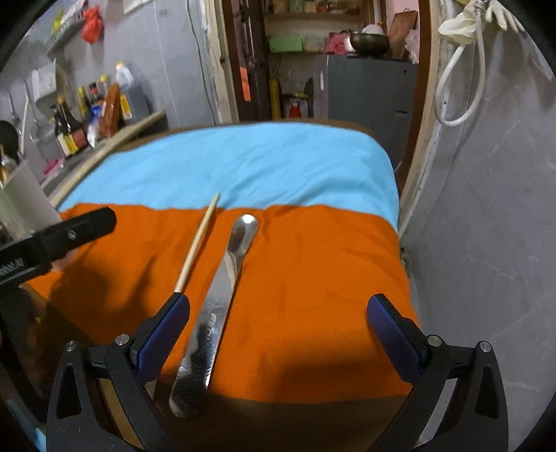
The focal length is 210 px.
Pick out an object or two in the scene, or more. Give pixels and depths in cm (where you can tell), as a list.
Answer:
- wooden chopstick (198, 242): 16.4 cm
- flat metal utensil (222, 289): 14.0 cm
- cloth (313, 278): 14.3 cm
- grey wall (487, 226)

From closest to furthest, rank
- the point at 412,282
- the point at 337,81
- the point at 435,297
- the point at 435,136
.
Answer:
the point at 435,136
the point at 435,297
the point at 337,81
the point at 412,282

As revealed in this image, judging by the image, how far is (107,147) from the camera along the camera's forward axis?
0.431 meters

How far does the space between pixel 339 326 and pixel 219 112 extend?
723 millimetres

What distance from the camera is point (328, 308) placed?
0.415 feet

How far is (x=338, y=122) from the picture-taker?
27.5 cm

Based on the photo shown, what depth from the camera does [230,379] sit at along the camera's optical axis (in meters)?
0.097

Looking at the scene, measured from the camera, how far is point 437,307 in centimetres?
63.8

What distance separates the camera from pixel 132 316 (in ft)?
0.407

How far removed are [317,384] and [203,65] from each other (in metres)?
0.770

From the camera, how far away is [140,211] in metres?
0.204

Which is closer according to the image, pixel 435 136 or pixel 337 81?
pixel 435 136

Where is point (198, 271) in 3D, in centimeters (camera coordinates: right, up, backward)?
(-5.8, -2.9, -15.1)

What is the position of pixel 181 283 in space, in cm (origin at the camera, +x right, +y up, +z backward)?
(-6.7, -3.7, -13.9)

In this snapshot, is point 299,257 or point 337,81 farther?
point 337,81

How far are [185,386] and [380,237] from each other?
0.180 metres

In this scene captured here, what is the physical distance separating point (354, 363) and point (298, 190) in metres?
0.154

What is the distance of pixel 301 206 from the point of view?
0.191 meters
